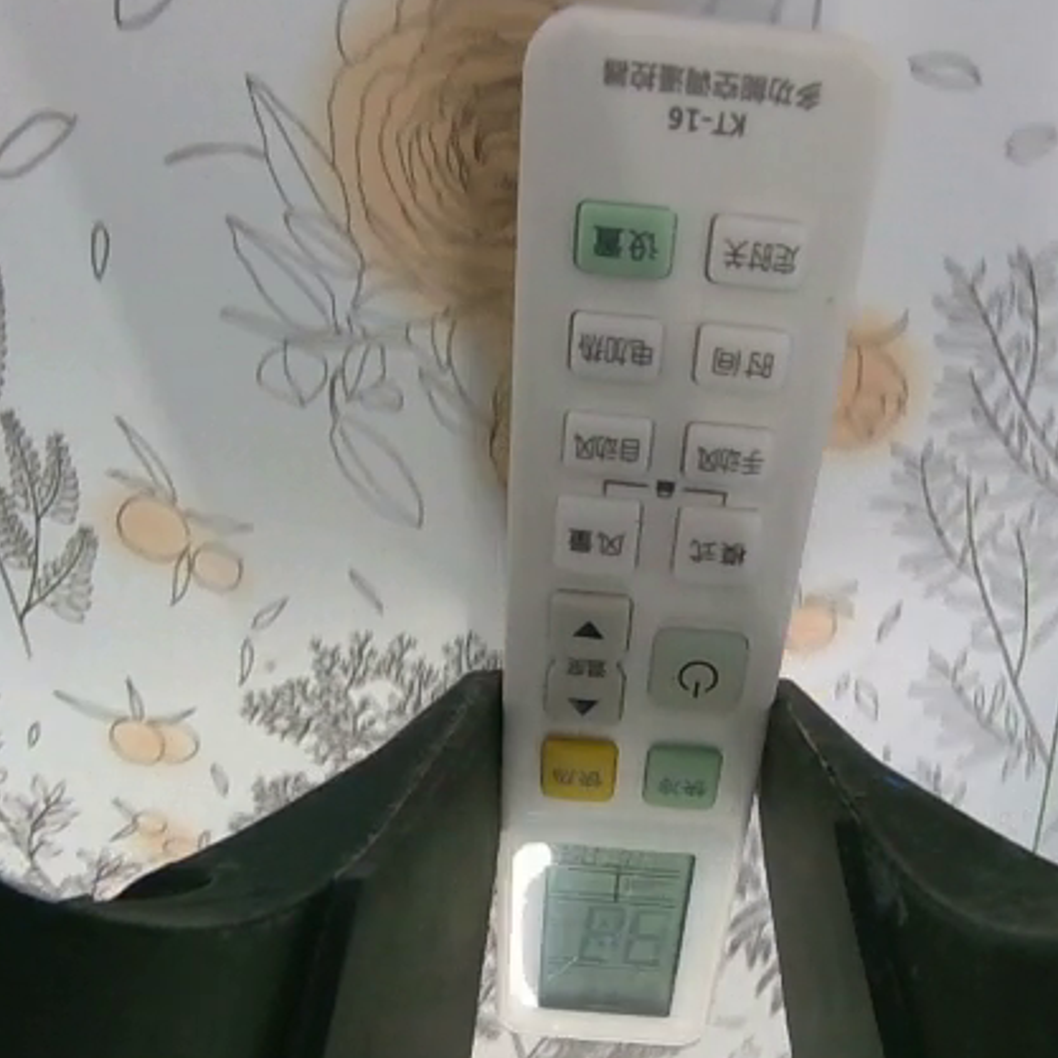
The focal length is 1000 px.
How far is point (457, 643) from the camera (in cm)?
17.0
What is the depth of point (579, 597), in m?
0.122
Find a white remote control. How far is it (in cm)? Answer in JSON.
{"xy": [696, 150], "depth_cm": 9.8}
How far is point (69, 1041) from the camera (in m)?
0.039
